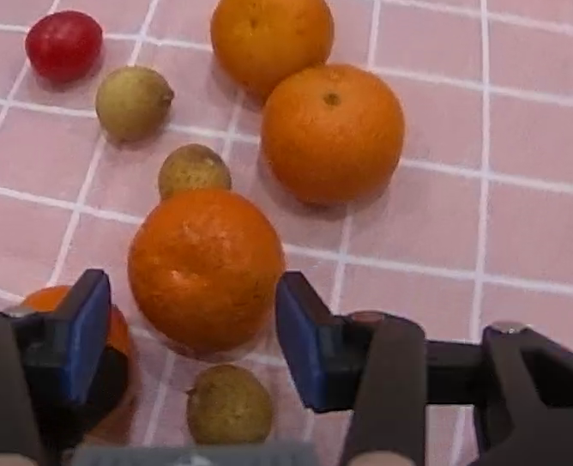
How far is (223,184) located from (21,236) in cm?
7.6

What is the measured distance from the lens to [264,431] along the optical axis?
178mm

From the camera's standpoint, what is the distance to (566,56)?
0.244 m

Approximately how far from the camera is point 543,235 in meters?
0.215

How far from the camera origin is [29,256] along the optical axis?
0.213m

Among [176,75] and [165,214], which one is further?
[176,75]

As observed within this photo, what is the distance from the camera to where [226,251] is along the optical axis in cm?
17.2

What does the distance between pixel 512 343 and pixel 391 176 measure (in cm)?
12.4

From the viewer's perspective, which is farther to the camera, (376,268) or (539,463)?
(376,268)

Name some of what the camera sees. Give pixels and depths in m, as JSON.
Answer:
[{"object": "longan", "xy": [228, 403], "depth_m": 0.174}]

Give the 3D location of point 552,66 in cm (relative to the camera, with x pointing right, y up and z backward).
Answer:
(11.1, 6.4, -24.2)

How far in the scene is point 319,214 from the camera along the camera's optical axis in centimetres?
21.9

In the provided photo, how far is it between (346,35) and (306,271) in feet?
0.326

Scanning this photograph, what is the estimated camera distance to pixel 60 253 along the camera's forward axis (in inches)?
8.41

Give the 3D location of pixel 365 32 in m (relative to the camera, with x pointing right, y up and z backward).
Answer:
(0.033, 0.079, -0.249)

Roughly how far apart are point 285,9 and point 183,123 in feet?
0.190

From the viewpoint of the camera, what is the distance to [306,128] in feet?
0.631

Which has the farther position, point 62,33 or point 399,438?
point 62,33
